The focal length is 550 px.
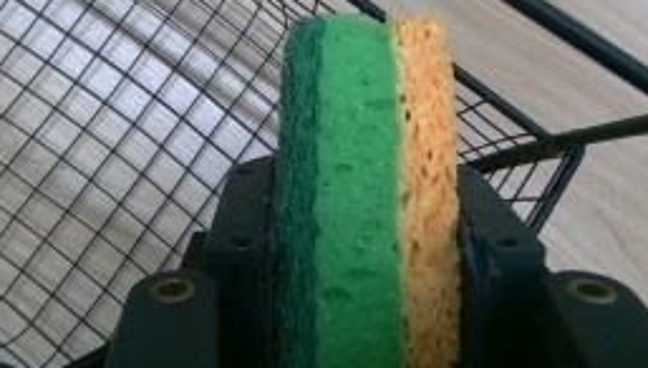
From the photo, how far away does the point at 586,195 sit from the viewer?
21.3cm

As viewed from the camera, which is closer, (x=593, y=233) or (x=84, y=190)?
(x=84, y=190)

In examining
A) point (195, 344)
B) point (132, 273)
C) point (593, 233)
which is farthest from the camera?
point (593, 233)

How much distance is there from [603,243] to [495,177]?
0.05m

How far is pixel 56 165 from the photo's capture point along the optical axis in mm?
191

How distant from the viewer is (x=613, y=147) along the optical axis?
0.711 ft

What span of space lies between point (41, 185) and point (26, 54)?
4.9cm

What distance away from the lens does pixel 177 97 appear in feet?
0.65

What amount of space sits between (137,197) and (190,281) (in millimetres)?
130

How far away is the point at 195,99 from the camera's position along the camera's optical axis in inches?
7.82

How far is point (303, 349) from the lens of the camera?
2.92 inches

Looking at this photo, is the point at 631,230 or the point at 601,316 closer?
the point at 601,316

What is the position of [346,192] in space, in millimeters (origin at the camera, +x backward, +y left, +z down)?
(-76, -3, 1)

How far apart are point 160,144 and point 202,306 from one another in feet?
0.45

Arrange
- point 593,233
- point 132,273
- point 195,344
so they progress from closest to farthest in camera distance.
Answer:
point 195,344
point 132,273
point 593,233

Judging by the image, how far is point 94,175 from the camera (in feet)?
0.63

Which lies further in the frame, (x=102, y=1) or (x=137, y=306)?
(x=102, y=1)

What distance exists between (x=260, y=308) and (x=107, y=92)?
0.485 feet

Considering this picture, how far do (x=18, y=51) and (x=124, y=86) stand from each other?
0.133 feet

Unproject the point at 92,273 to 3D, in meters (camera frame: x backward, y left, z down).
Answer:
(-0.190, 0.081, 0.031)

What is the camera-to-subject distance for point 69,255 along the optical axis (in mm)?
189

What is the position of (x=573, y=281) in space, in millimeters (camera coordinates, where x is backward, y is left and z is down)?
(-75, -33, 13)

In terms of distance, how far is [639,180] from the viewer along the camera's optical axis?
217mm
